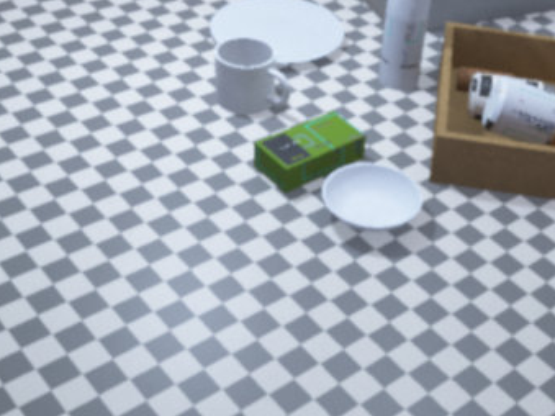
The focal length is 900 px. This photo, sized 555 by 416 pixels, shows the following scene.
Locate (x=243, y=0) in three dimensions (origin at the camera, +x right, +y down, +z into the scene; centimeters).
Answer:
(-5.5, -33.4, 146.7)

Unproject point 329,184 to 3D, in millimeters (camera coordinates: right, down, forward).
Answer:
(64, -29, 1106)

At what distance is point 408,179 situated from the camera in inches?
43.79

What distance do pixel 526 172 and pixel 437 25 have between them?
428mm

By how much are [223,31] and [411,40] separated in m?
0.305

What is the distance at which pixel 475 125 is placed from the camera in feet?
4.107

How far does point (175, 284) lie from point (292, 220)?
16.6 centimetres

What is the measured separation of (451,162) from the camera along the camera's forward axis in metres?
1.129

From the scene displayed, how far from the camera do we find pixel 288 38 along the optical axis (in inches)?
55.57

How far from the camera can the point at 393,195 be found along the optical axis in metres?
1.121

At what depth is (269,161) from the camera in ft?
3.710

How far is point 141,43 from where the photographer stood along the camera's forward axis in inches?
54.68

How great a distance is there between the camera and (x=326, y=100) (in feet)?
4.234
